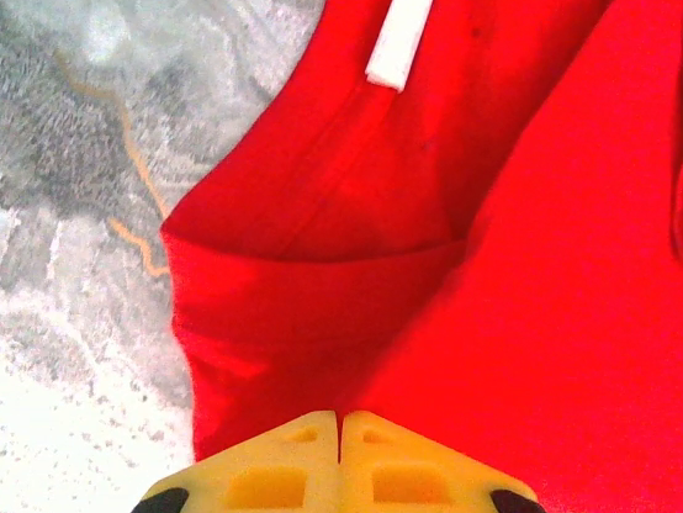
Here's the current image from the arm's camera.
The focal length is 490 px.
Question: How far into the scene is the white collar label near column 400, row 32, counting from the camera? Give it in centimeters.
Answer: 13.0

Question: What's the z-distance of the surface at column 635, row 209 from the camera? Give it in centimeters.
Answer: 13.8

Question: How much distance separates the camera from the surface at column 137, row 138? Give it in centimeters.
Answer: 12.8

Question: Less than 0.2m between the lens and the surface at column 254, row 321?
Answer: yes

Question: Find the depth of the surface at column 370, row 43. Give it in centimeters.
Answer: 13.3

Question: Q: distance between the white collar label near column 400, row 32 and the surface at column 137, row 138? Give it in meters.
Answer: 0.076

